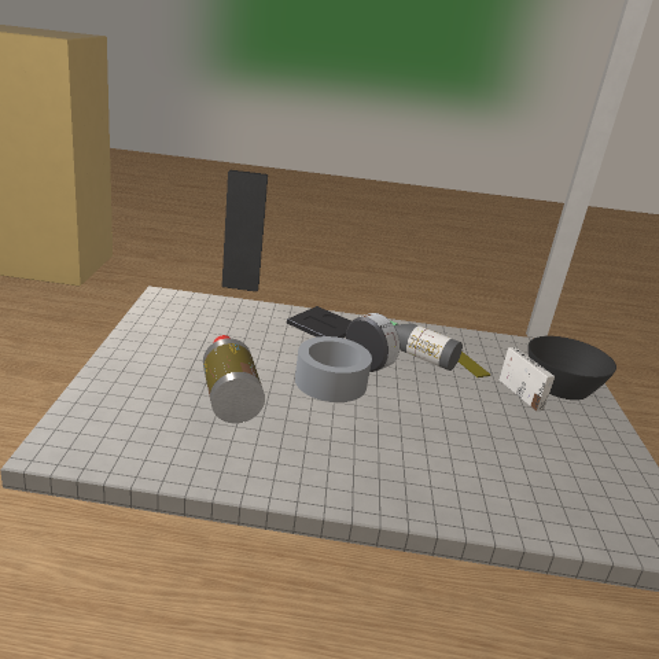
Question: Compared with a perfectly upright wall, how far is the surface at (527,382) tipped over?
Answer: 0 degrees

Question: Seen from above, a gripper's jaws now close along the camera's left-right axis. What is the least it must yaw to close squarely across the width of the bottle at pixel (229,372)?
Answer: 20 degrees

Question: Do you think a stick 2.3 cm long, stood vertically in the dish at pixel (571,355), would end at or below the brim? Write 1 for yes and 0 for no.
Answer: 1

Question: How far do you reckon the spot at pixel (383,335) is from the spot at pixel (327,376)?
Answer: 11.6 cm

